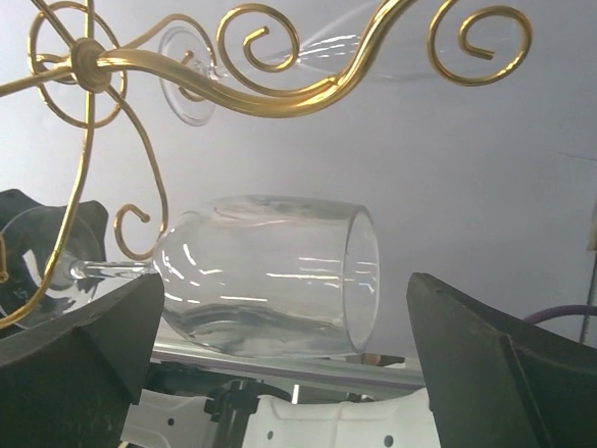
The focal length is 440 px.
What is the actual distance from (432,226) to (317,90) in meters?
0.38

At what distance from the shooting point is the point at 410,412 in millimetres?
258

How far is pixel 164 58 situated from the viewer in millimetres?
195

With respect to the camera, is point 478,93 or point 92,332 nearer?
point 92,332

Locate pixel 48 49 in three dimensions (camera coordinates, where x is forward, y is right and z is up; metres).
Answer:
(0.589, -0.339, 0.236)

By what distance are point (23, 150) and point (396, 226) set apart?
58.1 cm

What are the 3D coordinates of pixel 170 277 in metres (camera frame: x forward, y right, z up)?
(0.181, -0.053, -0.022)

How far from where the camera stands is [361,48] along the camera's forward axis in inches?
6.51

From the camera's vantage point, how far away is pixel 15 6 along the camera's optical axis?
0.57m

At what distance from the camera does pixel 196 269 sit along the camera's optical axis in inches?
6.94

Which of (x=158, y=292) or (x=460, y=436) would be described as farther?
(x=158, y=292)

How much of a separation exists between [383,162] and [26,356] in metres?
0.47

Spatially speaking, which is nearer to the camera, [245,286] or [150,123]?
[245,286]

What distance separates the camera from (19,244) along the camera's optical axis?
0.27 meters

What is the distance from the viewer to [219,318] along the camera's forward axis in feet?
0.57

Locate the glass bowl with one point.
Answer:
(265, 274)

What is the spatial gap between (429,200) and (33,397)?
490mm

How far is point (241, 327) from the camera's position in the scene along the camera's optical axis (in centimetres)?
17.1
